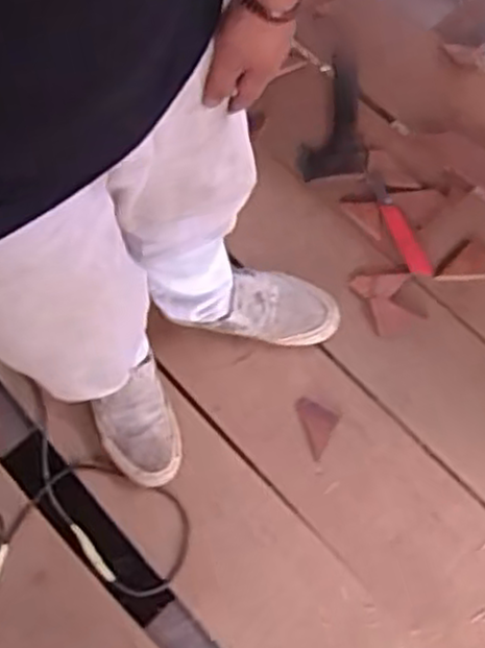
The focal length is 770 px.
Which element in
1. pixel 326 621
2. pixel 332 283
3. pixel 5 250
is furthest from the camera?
pixel 332 283

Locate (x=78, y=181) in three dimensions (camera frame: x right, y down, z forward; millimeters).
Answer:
(-122, -109, 573)

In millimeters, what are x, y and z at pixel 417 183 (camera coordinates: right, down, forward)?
(299, -242, 1273)

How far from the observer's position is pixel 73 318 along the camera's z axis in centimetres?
63.3

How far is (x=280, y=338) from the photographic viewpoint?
1184 millimetres

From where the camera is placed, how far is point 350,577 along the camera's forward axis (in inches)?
43.84

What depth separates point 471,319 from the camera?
119.8 centimetres

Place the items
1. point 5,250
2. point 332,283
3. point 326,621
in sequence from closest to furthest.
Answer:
1. point 5,250
2. point 326,621
3. point 332,283

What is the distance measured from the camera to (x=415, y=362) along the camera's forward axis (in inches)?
46.68

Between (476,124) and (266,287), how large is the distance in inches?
19.04

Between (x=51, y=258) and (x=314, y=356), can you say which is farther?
(x=314, y=356)

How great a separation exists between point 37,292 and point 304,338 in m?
0.643

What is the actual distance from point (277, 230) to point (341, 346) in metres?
0.216

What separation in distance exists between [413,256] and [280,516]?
447 mm

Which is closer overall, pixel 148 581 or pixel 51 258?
pixel 51 258

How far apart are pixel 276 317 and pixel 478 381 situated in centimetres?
32.0

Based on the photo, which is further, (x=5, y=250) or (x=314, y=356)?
(x=314, y=356)

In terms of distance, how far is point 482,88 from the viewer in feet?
4.345

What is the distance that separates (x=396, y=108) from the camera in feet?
4.268

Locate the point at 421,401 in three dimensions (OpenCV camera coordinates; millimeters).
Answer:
(271, 111, 1171)

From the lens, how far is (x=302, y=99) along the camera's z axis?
129.7cm

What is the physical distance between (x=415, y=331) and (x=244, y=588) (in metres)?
0.446

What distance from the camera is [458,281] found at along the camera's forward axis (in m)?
1.217
